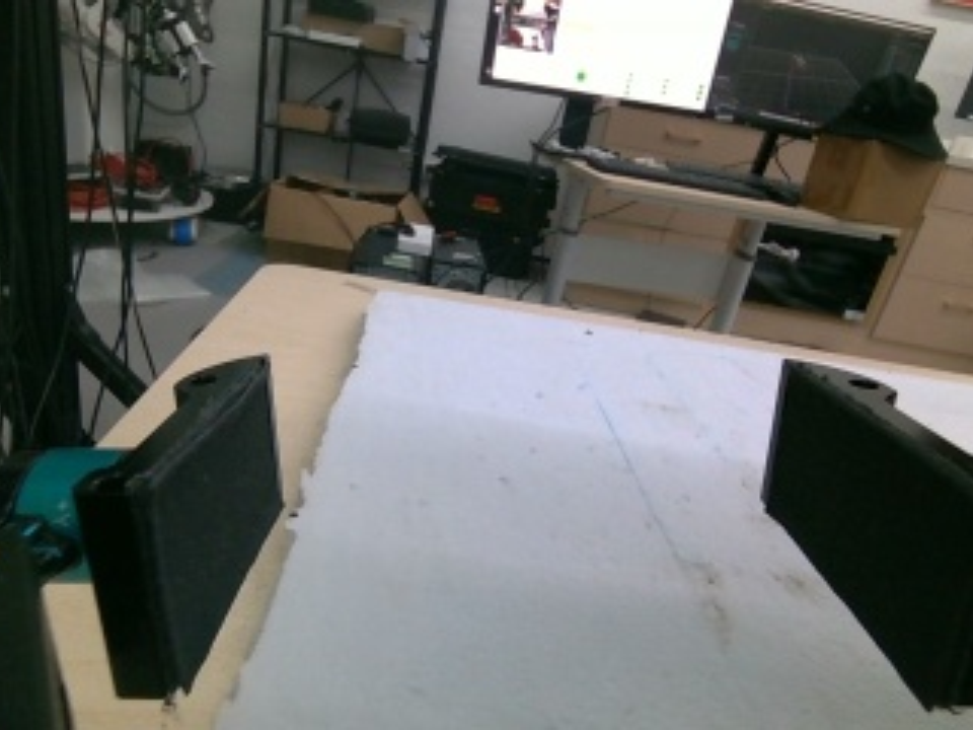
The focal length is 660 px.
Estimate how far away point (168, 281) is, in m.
2.303
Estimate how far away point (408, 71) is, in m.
3.191
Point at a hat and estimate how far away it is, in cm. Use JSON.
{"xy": [892, 114], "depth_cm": 151.1}
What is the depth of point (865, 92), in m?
1.547
